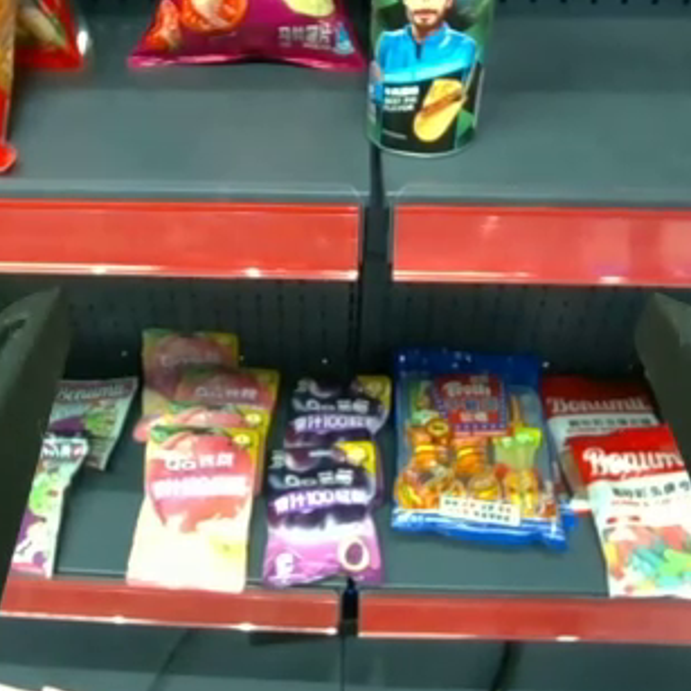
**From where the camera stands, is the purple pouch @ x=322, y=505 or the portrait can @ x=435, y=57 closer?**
The portrait can.

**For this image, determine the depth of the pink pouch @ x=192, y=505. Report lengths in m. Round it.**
0.71 m.

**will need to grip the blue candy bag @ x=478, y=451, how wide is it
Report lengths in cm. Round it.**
15 cm.

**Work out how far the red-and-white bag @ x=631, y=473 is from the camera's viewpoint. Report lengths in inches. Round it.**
28 in.

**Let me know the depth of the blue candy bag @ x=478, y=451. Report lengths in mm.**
741 mm.

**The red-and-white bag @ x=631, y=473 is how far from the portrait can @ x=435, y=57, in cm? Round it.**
50 cm.

